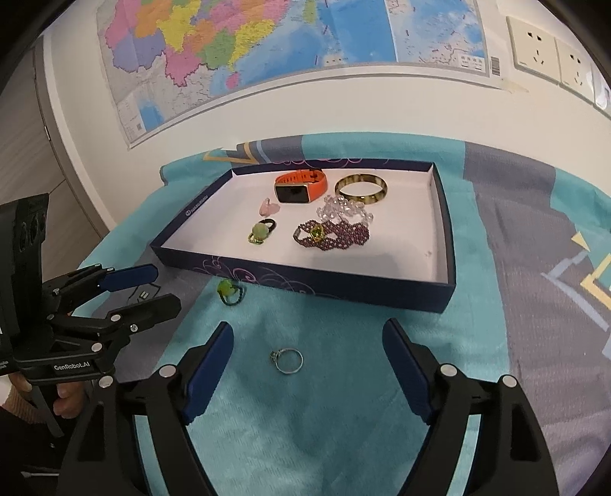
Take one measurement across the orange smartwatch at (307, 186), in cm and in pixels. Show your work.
Real size: about 6.2 cm
Endpoints: (274, 186), (327, 186)
Apparent size = 327 - 274 = 53 px
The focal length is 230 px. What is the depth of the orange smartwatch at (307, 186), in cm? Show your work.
Distance from the camera = focal length * real size / apparent size = 230 * 6.2 / 53 = 26.9 cm
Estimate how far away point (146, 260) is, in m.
0.267
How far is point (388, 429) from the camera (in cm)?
9.9
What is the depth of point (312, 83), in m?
0.282
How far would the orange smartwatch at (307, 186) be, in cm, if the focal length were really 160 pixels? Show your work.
Distance from the camera = focal length * real size / apparent size = 160 * 6.2 / 53 = 18.7 cm
